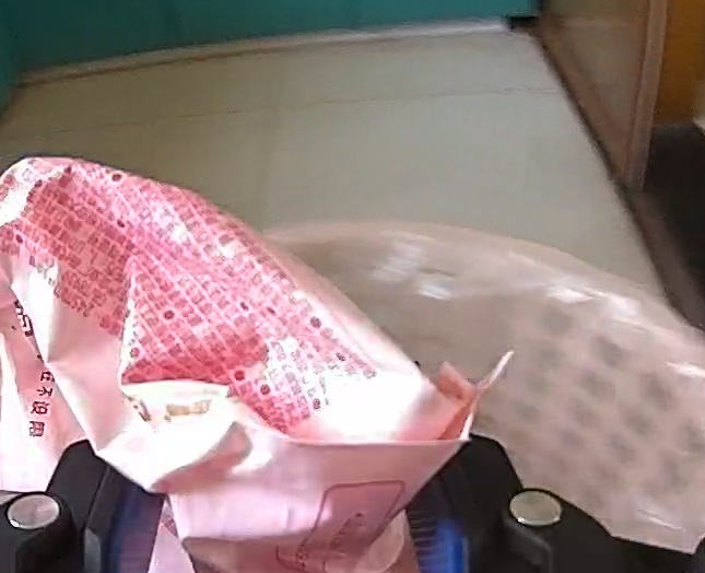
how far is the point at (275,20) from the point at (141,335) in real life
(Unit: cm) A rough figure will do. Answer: 150 cm
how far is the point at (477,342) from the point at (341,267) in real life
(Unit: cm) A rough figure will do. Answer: 7 cm
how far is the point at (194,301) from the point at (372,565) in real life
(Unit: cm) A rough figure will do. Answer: 5 cm
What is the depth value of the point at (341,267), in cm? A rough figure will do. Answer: 27 cm
